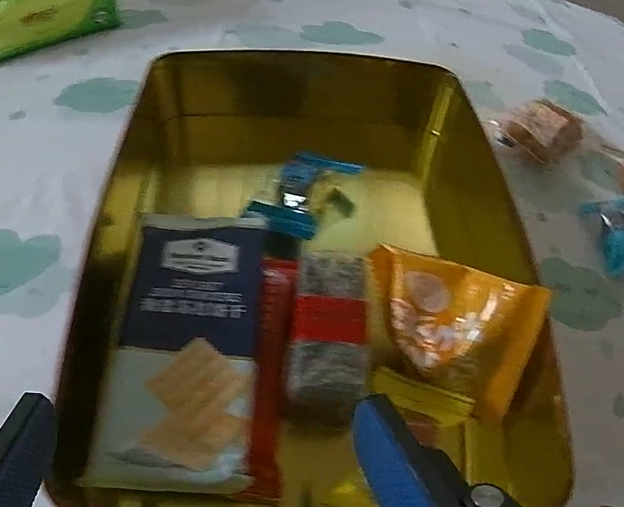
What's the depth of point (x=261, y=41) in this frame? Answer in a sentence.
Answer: Point (x=261, y=41) lies at roughly 34.9 cm from the camera.
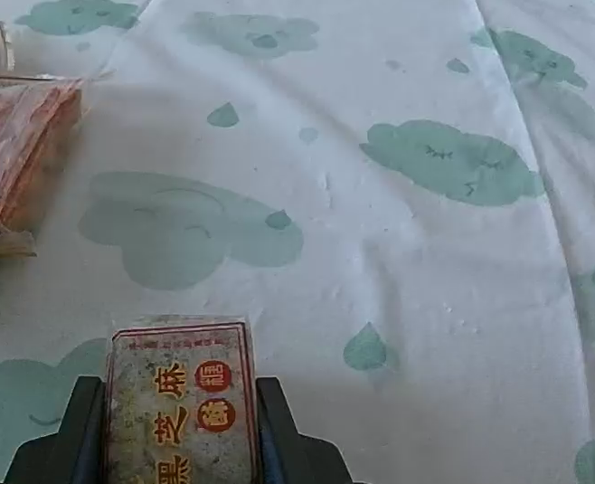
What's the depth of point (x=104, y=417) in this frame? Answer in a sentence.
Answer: Point (x=104, y=417) lies at roughly 9.5 cm from the camera.
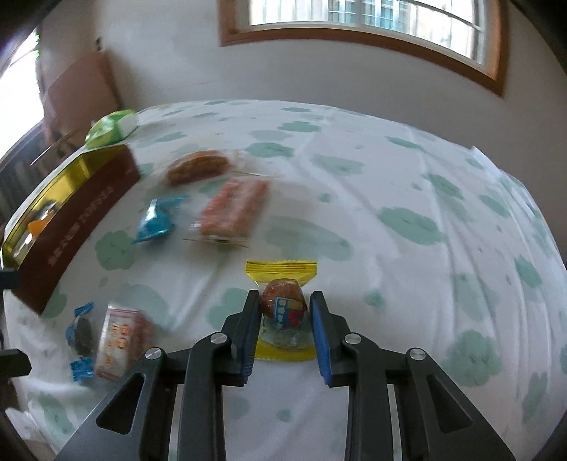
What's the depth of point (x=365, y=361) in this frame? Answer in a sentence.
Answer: Point (x=365, y=361) lies at roughly 6.3 cm from the camera.
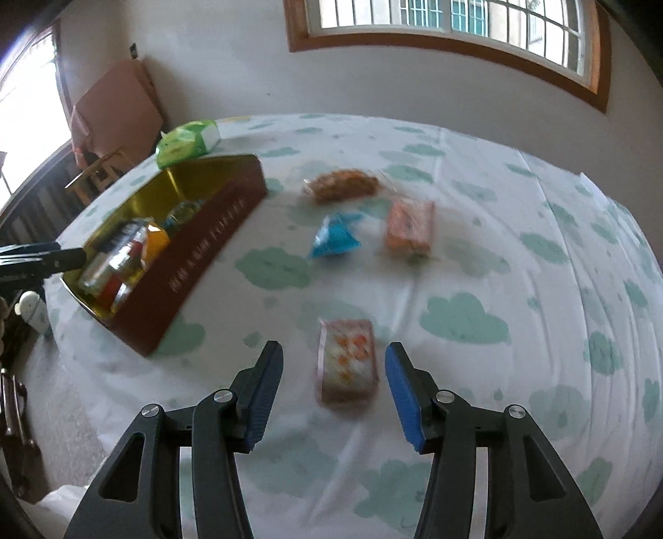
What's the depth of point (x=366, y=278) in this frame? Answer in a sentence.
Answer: Point (x=366, y=278) lies at roughly 18.0 cm from the camera.
